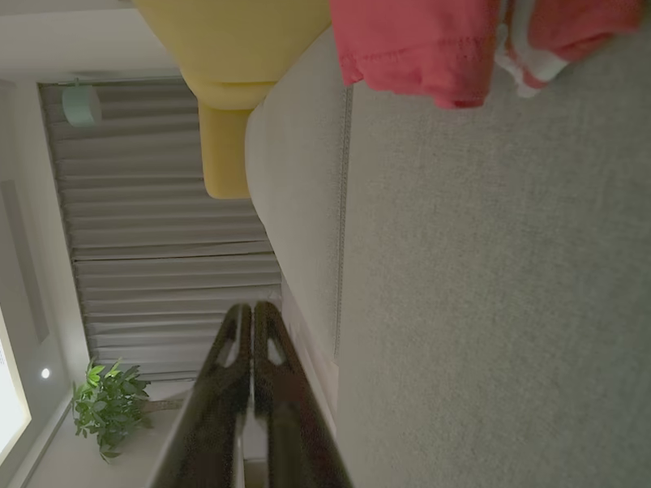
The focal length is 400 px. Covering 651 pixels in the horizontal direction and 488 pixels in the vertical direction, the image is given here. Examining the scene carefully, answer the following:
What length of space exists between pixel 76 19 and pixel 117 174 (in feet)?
6.82

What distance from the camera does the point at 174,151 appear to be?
11.493 ft

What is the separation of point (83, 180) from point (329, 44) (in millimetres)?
3546

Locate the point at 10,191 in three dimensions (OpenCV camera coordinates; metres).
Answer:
(-2.651, -0.471, 3.000)

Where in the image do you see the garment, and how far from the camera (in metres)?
(426, 24), 0.153 metres

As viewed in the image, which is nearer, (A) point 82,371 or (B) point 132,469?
(B) point 132,469

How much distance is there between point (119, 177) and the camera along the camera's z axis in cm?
344.1

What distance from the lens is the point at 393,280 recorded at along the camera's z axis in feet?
0.89

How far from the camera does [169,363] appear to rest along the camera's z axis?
3978 mm

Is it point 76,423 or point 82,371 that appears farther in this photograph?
point 82,371

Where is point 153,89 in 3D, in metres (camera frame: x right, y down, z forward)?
(-1.467, -1.334, 3.350)

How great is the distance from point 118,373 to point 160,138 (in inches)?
84.22

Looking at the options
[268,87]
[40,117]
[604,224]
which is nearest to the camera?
[604,224]

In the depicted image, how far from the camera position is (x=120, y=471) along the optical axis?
2766mm

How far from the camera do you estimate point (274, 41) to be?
85.2 centimetres

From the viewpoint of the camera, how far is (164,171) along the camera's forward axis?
11.554ft

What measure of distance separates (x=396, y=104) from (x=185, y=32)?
67.1cm

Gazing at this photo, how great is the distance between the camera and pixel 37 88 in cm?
308.7
